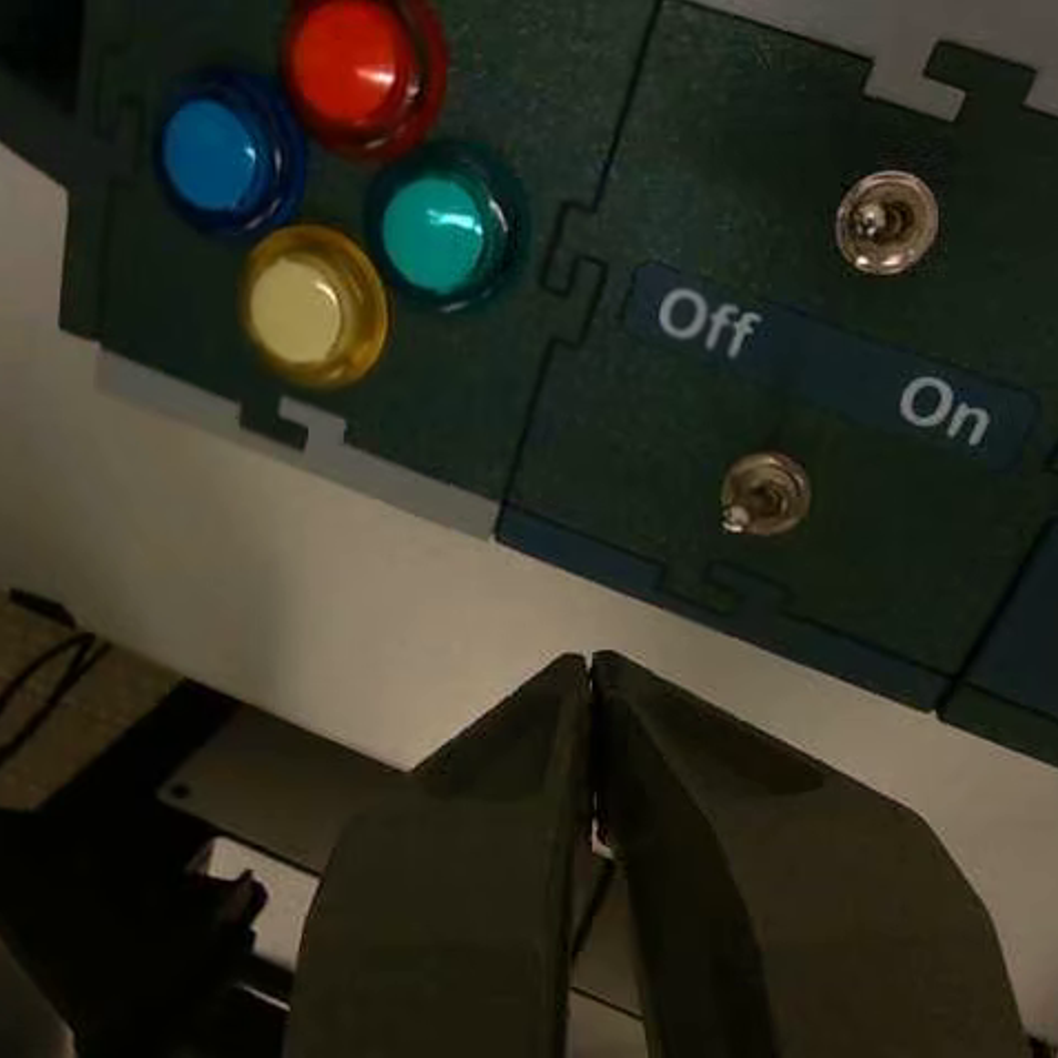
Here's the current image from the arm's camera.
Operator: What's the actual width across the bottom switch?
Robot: 0.017 metres
